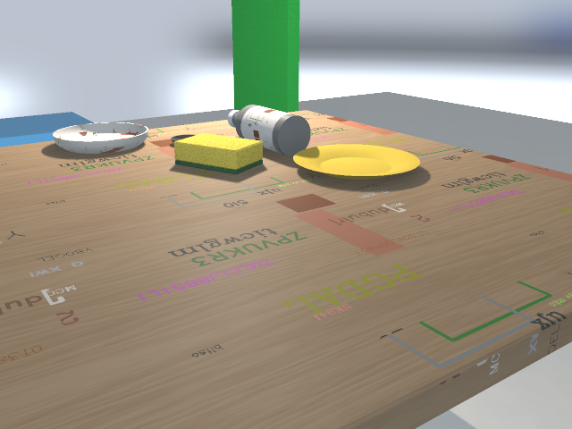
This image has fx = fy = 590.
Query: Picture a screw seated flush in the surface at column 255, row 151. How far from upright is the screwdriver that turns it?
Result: approximately 90°
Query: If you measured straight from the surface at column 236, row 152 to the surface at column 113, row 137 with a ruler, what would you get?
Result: approximately 306 mm
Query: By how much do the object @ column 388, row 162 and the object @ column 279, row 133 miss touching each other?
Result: approximately 19 mm
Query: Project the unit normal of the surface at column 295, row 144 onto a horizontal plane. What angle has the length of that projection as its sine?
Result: approximately 90°
